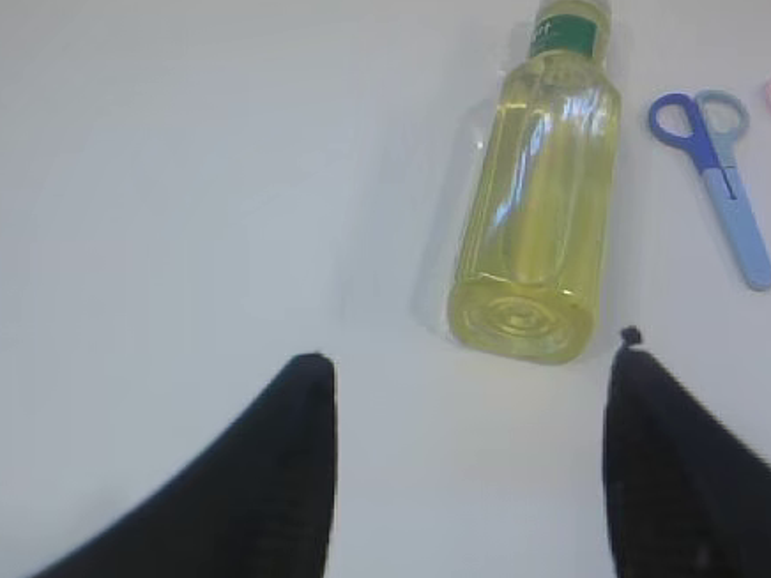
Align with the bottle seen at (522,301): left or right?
right
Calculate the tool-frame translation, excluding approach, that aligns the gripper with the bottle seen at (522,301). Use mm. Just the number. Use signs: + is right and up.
(23, -94)
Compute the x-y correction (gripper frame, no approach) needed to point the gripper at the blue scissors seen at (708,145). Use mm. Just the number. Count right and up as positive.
(127, -70)
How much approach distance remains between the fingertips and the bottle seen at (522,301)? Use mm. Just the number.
210
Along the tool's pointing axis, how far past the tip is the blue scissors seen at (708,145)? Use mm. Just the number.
335
